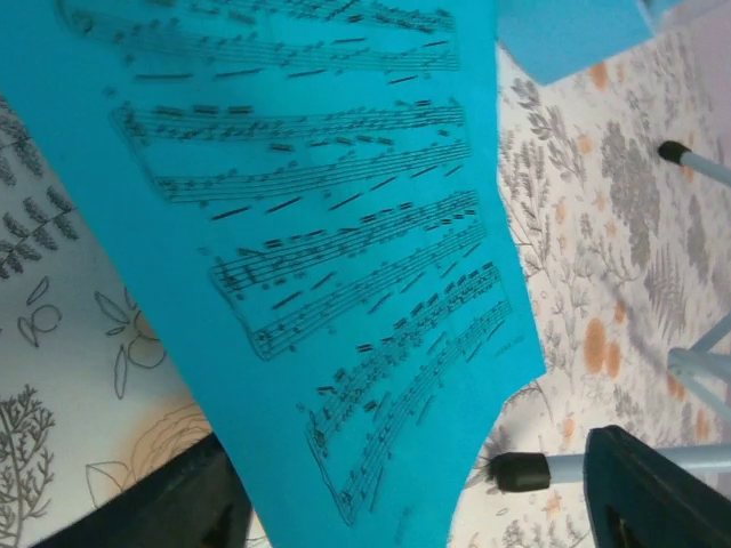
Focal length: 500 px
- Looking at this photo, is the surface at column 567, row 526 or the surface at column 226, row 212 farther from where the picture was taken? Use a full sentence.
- For the surface at column 567, row 526 versus the surface at column 226, row 212, the deeper object is the surface at column 567, row 526.
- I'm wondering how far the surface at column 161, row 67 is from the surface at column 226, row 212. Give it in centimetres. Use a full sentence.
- Measured point to point, the surface at column 226, row 212 and the surface at column 161, row 67 are 4.1 cm apart.
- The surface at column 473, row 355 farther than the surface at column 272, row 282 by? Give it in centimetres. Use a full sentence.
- The distance from the camera to the surface at column 473, row 355 exceeds that to the surface at column 272, row 282 by 7.5 cm.
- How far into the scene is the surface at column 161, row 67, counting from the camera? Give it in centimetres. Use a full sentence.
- The depth at the surface at column 161, row 67 is 13.6 cm.
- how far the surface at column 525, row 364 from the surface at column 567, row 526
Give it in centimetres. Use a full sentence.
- The estimated distance from the surface at column 567, row 526 to the surface at column 525, row 364 is 13.0 cm.
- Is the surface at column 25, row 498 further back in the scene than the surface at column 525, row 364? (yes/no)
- No.
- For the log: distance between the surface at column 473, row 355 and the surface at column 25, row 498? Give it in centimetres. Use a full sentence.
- The distance separating the surface at column 473, row 355 and the surface at column 25, row 498 is roughly 17.1 cm.
